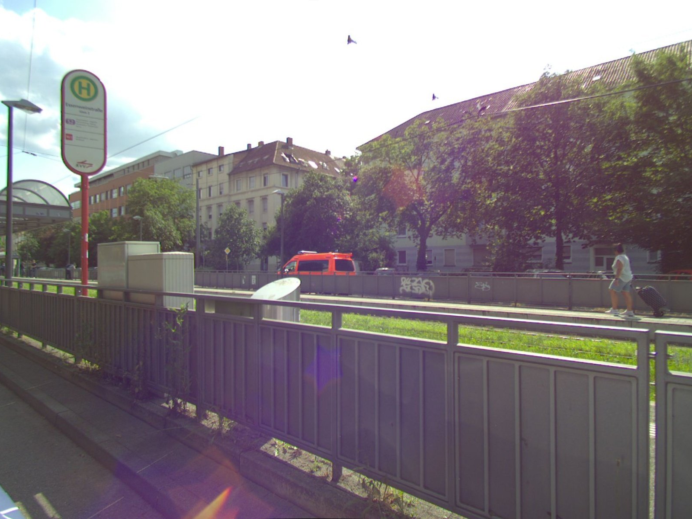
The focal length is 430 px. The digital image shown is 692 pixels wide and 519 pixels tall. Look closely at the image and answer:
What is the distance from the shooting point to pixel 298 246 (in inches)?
1414

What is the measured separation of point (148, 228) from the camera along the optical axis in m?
44.8

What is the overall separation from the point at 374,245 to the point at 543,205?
14.4m

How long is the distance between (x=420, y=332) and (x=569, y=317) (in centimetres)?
343

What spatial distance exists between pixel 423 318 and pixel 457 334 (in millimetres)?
3140

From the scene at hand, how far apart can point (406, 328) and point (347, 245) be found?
73.1 feet

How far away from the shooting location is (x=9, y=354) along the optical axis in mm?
6278

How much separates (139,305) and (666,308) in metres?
11.0

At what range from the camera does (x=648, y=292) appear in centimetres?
1037

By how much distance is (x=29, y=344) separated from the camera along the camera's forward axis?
6303 millimetres

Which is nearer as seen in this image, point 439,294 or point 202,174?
point 439,294

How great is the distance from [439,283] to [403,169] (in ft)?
43.4

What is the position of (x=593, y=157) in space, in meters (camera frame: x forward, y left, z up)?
(21.89, -12.01, 4.85)

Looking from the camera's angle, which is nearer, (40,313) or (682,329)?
(40,313)

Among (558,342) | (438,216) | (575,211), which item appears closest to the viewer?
(558,342)

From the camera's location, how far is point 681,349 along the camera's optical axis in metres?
7.75

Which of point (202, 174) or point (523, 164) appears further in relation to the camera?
point (202, 174)

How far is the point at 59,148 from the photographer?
5353 millimetres

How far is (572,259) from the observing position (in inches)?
1405

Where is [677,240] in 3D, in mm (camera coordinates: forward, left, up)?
(20072, -14524, 809)

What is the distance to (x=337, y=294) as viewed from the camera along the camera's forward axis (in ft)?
57.6

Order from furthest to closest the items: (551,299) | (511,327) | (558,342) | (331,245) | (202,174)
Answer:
(202,174) > (331,245) > (551,299) > (511,327) > (558,342)

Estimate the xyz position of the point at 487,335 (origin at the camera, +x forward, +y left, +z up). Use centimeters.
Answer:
(902, -286, -150)
